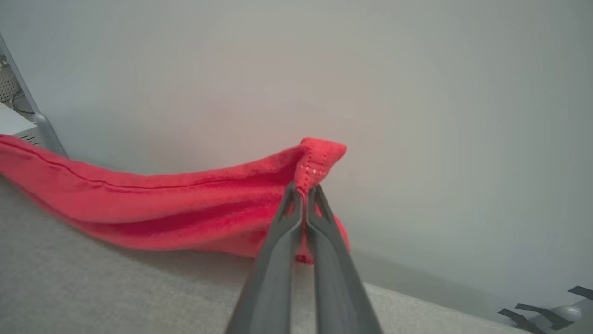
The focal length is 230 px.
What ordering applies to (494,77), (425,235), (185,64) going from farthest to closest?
(425,235) > (185,64) > (494,77)

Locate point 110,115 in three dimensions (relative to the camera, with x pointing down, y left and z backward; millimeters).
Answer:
(-91, 330, -394)

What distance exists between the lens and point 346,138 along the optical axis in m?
0.30

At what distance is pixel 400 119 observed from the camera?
0.27m

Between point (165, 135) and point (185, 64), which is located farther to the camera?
point (165, 135)

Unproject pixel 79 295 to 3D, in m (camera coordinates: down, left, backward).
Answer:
(0.097, 0.162, -0.161)

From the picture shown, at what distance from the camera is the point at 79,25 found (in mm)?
314

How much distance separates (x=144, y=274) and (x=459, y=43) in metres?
0.36

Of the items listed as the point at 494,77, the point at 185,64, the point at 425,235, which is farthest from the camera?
the point at 425,235

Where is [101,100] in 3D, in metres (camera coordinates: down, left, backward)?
(-0.114, 0.339, -0.383)

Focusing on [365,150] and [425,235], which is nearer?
[365,150]

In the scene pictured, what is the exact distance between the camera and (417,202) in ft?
1.09

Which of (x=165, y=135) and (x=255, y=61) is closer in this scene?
(x=255, y=61)

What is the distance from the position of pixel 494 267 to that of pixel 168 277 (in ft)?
1.56

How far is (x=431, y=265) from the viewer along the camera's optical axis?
394 millimetres

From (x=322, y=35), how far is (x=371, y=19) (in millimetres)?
51

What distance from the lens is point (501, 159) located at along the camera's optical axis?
26.6 centimetres

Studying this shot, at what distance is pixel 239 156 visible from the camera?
1.209 ft

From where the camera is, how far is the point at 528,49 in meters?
0.20

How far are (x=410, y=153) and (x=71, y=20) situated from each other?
52.0 cm

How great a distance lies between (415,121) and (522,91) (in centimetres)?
10.4

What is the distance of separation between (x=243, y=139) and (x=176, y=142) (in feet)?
0.44

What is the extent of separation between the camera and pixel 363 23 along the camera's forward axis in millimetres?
228
